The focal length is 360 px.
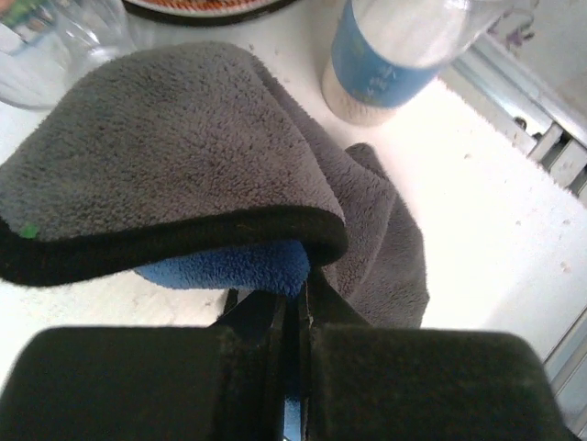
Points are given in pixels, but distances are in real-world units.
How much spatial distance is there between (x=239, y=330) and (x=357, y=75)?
0.156m

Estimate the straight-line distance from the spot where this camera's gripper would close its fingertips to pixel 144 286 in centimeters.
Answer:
12.4

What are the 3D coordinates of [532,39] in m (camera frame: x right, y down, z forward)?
(0.190, -0.147, 0.286)

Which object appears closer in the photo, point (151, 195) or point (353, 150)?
point (151, 195)

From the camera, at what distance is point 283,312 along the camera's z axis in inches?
3.44

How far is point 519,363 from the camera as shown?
0.032 m

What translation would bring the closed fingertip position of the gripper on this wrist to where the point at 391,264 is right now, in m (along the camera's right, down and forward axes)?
(0.064, 0.007, 0.071)

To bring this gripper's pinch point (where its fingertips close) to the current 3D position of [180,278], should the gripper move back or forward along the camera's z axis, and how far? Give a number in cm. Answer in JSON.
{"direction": "back", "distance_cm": 4.8}

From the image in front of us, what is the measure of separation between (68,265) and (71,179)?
0.021 metres

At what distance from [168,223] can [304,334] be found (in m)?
0.037

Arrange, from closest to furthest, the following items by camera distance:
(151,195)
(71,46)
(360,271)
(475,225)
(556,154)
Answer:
1. (151,195)
2. (360,271)
3. (71,46)
4. (475,225)
5. (556,154)

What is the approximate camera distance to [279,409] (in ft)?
0.221

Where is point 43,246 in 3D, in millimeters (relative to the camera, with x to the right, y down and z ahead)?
(-50, 5, 71)

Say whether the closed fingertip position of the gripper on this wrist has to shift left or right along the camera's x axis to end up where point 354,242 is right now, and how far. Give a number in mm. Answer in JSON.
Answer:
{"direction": "right", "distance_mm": 35}

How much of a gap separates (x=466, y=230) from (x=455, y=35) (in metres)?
0.150

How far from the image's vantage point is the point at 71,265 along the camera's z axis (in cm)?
7.1

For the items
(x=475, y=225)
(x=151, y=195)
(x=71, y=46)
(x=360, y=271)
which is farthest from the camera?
(x=475, y=225)

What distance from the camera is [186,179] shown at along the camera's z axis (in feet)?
0.280

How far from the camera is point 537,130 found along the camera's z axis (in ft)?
0.919

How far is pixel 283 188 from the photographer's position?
92mm

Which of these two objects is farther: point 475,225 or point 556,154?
point 556,154

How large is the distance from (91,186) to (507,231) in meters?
0.262

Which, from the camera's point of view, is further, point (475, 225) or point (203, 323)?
point (475, 225)

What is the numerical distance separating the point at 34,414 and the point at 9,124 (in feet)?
0.884

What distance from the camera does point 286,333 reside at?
0.083m

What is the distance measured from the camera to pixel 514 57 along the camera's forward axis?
0.293 metres

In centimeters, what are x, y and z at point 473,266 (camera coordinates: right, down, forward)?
(12.4, 3.1, 25.1)
